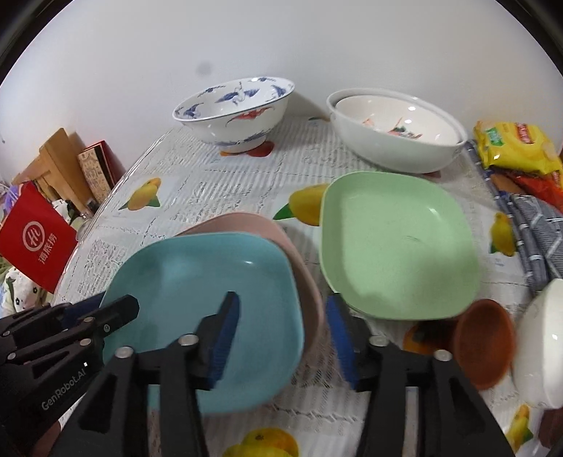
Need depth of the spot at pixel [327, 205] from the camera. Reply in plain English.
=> The distance between the lens and the spot at pixel [327, 205] is 191 millimeters.
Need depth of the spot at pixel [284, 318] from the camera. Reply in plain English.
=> The distance between the lens and the spot at pixel [284, 318] is 144 millimeters.
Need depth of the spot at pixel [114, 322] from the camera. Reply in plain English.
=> The distance between the lens and the spot at pixel [114, 322] is 104 millimeters.
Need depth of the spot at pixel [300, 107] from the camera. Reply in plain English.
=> The distance between the lens and the spot at pixel [300, 107] is 370 millimeters.
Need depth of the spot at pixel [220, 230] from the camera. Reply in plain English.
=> The distance between the lens and the spot at pixel [220, 230] is 190 millimeters.
